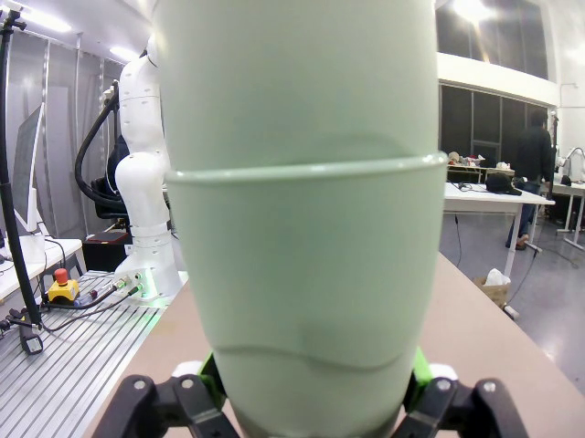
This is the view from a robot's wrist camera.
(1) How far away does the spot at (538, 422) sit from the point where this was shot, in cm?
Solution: 24.6
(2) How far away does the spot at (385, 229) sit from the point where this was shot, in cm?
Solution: 6.4
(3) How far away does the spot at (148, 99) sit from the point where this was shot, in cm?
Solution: 71.3
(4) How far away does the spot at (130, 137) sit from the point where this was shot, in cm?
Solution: 74.0
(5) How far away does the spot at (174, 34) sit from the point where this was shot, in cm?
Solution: 5.8
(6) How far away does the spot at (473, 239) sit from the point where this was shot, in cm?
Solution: 372.7
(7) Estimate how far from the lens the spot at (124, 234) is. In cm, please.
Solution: 240.1
